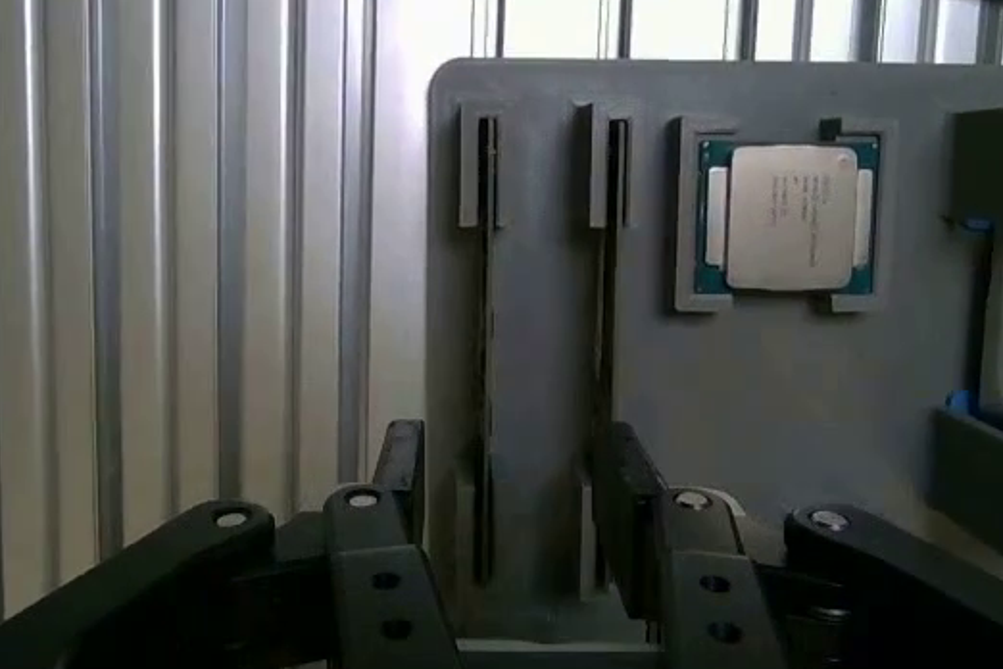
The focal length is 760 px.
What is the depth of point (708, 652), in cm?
7.2
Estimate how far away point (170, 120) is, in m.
0.241
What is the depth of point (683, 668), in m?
0.070
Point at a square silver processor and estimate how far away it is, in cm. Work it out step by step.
Location: (792, 208)
Edges: (789, 291), (794, 145)
Size in pixels = sqrt((794 - 789)^2 + (291 - 145)^2) = 146 px
Actual size: about 4.3 cm
Distance = focal length * actual size / size in pixels = 760 * 4.3 / 146 = 22.4 cm
